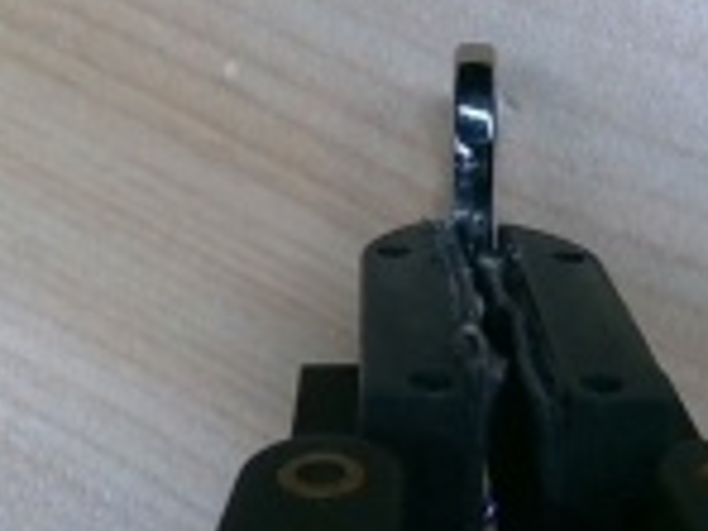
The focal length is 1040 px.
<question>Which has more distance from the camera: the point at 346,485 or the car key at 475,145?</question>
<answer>The car key at 475,145.</answer>
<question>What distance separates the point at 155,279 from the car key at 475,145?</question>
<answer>0.045m.</answer>
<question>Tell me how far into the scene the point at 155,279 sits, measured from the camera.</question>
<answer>0.121m.</answer>
